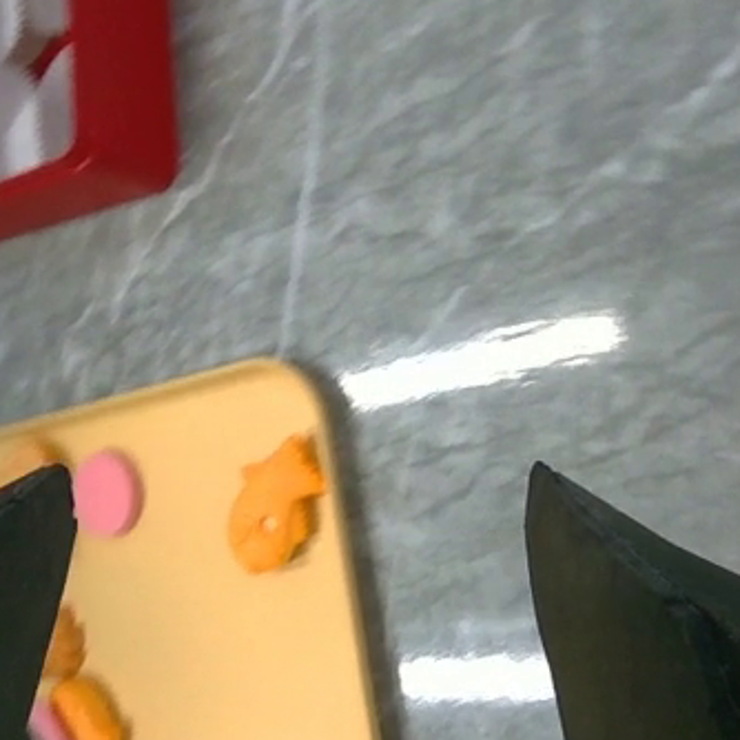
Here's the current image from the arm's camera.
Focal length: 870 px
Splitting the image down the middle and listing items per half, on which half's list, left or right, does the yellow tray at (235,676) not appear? right
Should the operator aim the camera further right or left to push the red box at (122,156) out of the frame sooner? right
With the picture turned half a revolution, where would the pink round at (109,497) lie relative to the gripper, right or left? right
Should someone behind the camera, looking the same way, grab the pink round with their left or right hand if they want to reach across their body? right
